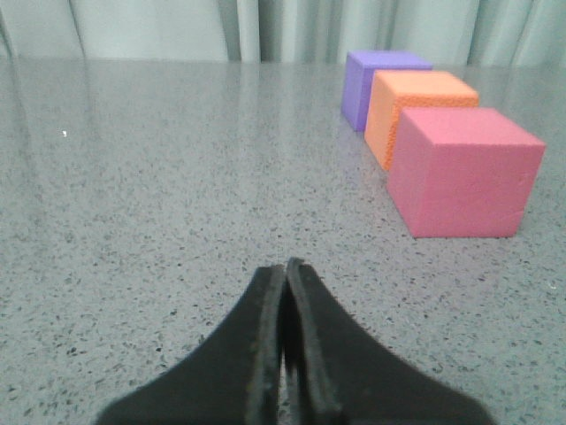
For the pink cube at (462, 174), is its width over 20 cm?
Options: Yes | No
No

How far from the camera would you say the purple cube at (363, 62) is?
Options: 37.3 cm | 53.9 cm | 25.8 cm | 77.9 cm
37.3 cm

